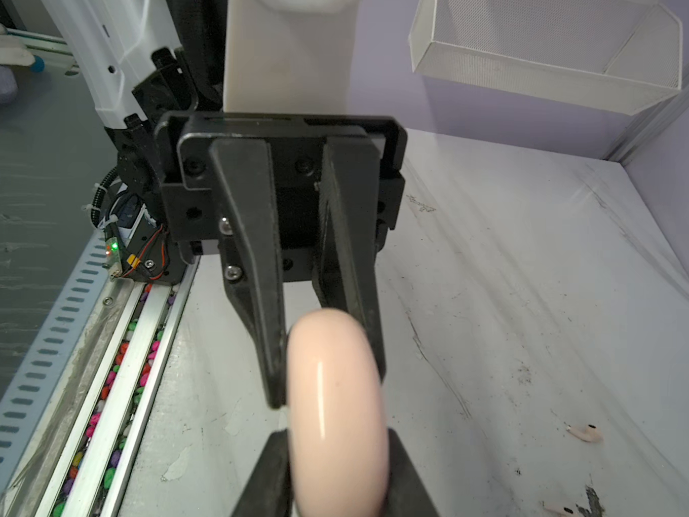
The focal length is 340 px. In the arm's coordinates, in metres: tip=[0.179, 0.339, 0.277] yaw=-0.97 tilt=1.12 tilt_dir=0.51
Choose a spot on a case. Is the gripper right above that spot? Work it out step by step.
Case: pixel (335, 379)
Spot straight below the gripper: (331, 450)
Error right in the picture ≈ -0.006 m
Error up in the picture ≈ 0.008 m
Picture right, in the arm's axes = (cos(yaw), sin(yaw)) = (cos(-0.97), sin(-0.97)) = (0.565, -0.825)
Picture up, in the arm's axes = (-sin(yaw), cos(yaw)) = (0.825, 0.565)
Move = error right × picture right + error up × picture up = -0.006 × (0.565, -0.825) + 0.008 × (0.825, 0.565) = (0.003, 0.009) m
Goal = tip + move = (0.179, 0.339) + (0.003, 0.009) = (0.182, 0.348) m
Length of the move = √(0.003² + 0.009²) = 0.009 m
Lined up (within 0.02 m)? 0.009 < 0.02, so yes
